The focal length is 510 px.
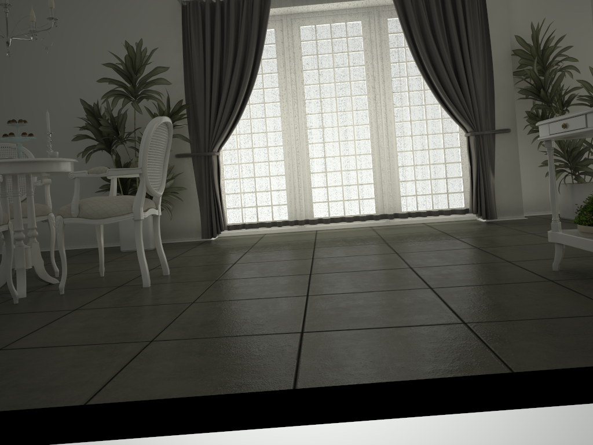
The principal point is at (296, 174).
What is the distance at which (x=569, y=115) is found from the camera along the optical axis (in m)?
2.40

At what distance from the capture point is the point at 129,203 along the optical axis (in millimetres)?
3174

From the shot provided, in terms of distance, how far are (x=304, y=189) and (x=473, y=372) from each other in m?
4.19

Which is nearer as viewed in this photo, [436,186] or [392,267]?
[392,267]

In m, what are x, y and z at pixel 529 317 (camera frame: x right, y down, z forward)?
(0.88, 0.54, 1.94)

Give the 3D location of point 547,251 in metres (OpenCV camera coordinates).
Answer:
(1.64, 0.51, 3.34)

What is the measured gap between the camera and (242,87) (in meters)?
5.36

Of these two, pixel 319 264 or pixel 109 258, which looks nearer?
pixel 319 264

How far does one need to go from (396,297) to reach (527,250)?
150 cm

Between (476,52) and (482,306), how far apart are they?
379 cm

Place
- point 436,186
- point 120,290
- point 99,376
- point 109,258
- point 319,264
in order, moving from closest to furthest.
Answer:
point 99,376, point 120,290, point 319,264, point 109,258, point 436,186

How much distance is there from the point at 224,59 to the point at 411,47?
198 centimetres

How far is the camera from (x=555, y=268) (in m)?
2.73

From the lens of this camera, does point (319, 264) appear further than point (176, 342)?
Yes

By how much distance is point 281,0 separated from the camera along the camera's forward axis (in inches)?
218

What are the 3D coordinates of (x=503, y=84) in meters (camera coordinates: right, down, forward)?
(2.23, -0.97, 5.51)

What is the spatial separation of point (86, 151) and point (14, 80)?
1.52 metres

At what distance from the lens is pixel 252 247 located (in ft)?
15.5

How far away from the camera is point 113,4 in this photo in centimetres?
575

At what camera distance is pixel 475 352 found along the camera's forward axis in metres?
1.61

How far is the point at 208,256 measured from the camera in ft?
14.2

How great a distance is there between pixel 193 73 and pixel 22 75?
6.66ft

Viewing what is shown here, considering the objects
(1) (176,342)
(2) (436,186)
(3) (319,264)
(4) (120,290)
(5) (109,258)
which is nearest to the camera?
(1) (176,342)
